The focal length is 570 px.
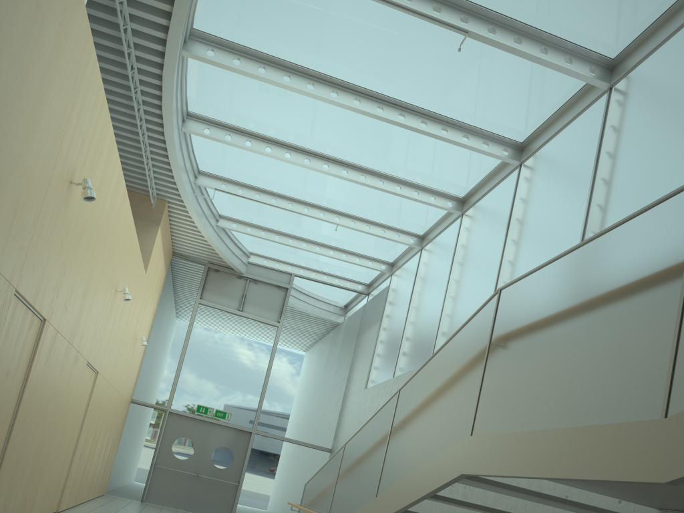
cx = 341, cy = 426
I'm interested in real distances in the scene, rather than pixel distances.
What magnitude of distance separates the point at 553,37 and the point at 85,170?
4781mm

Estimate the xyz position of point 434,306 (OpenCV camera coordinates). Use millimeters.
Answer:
(1545, -2006, 9480)

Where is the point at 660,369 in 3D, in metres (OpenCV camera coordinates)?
(1.25, -0.22, 2.22)

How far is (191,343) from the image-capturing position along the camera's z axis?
42.8ft

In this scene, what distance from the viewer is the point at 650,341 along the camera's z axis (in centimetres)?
230

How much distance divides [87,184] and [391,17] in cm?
359

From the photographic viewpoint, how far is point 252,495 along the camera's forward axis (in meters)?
13.2

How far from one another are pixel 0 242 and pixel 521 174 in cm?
639

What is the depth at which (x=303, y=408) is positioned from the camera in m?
13.6

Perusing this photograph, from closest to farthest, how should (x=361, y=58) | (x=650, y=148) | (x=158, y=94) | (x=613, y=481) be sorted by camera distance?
(x=613, y=481)
(x=650, y=148)
(x=361, y=58)
(x=158, y=94)

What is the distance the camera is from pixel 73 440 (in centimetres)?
773

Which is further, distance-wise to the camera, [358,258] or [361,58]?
[358,258]

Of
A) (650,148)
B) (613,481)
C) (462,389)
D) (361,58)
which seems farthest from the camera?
(361,58)

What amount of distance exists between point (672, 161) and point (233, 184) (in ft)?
24.2

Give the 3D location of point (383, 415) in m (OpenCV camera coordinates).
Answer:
(0.40, -0.11, 5.42)

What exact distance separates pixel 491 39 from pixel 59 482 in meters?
7.23

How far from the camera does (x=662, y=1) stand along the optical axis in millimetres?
5157

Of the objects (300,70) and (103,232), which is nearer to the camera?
(103,232)

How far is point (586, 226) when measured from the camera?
19.0ft

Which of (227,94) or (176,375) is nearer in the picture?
(227,94)

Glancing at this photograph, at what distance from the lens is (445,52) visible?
6.20 metres

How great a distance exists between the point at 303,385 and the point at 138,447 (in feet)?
13.2

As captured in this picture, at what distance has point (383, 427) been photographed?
532 centimetres
